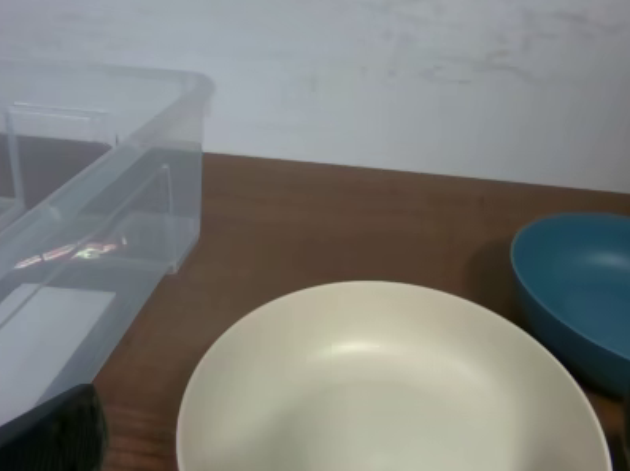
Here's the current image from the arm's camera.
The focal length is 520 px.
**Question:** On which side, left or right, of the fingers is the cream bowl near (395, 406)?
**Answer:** Right.

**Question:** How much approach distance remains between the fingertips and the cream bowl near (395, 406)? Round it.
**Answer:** ~16 cm.

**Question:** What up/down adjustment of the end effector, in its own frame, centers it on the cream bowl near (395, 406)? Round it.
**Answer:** Down 16 cm.

